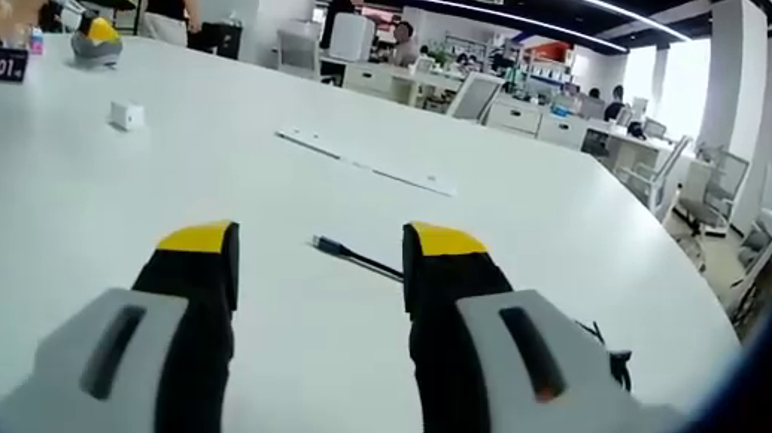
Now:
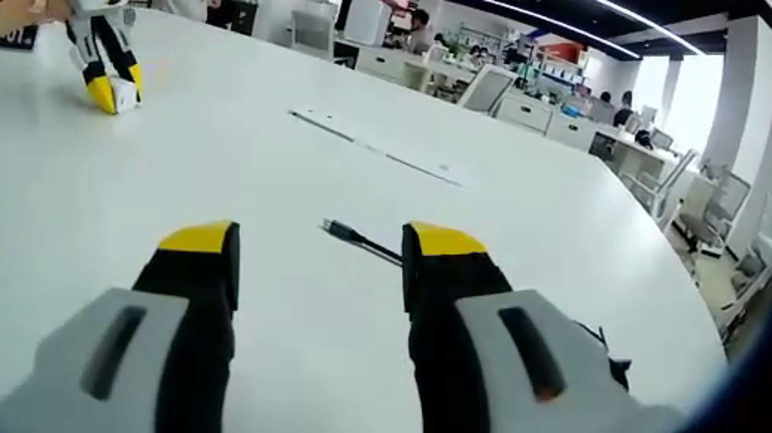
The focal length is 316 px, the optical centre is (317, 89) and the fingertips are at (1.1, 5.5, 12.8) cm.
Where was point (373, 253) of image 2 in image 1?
[362, 266]
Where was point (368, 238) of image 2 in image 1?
[357, 252]
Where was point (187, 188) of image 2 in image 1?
[178, 207]
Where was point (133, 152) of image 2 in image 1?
[124, 175]
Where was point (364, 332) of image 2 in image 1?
[358, 343]
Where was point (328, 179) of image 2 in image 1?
[316, 197]
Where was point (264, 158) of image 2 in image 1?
[252, 179]
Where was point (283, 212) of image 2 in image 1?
[273, 230]
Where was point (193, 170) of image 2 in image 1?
[183, 191]
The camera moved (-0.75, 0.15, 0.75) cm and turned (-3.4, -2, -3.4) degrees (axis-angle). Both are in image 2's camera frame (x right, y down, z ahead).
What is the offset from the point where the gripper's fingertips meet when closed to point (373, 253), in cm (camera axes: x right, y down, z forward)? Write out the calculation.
Same point in image 1: (362, 266)
Lens distortion: too large to triangulate
Depth ≈ 22.6 cm
Right of the camera ≈ 4.4 cm
Down from the camera ≈ 13.3 cm
Offset = (right, down, depth) - fingertips = (4.4, 13.3, 22.6) - (1.1, 5.5, 12.8) = (3.3, 7.8, 9.8) cm
Is that point where the fingertips would close? no
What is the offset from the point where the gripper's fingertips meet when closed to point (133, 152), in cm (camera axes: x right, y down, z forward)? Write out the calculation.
Same point in image 1: (124, 175)
Lens distortion: too large to triangulate
Depth ≈ 27.7 cm
Right of the camera ≈ -18.8 cm
Down from the camera ≈ 6.5 cm
Offset = (right, down, depth) - fingertips = (-18.8, 6.5, 27.7) - (1.1, 5.5, 12.8) = (-19.9, 1.0, 14.9) cm
Is that point where the fingertips would close? no
